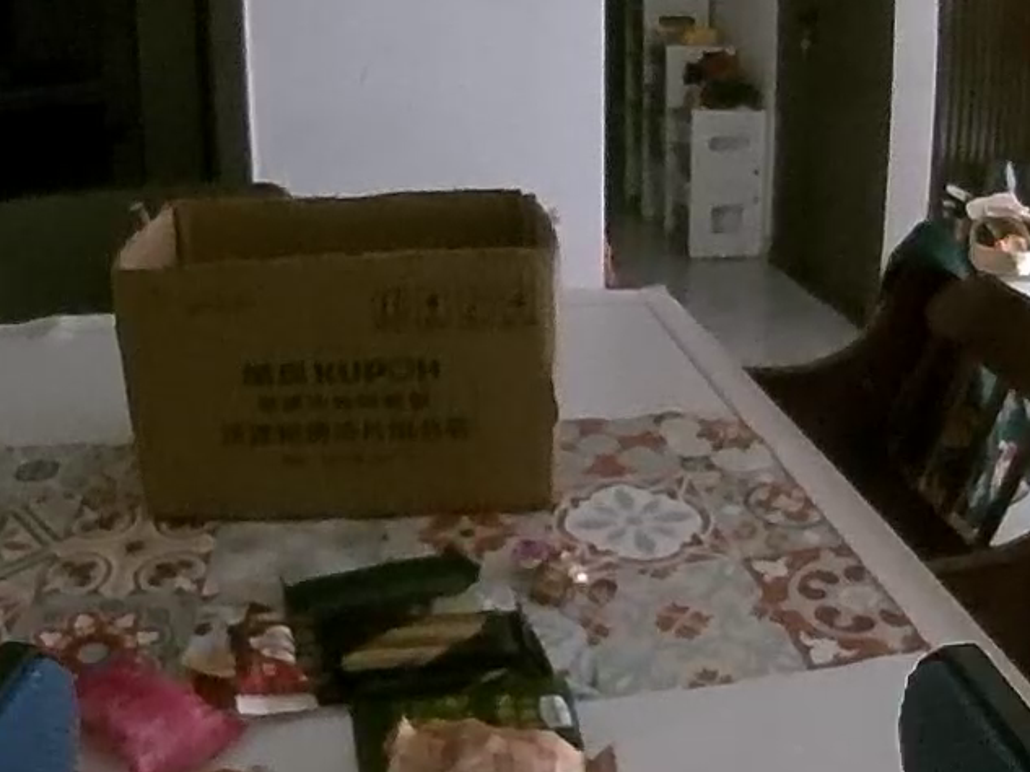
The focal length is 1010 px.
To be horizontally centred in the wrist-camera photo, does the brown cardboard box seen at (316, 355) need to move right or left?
Right
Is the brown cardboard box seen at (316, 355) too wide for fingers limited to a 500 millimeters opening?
No
